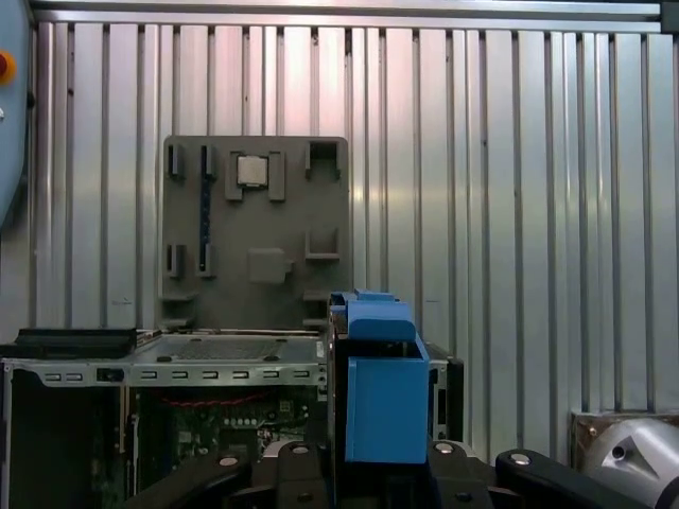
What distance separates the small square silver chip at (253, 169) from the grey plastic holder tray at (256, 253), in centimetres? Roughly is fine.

Estimated: 16 centimetres.

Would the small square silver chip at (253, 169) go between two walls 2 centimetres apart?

No.

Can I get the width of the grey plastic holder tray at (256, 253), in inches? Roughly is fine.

Somewhere near 8 inches.

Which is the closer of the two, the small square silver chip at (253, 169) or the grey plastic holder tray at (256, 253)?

The grey plastic holder tray, I think.

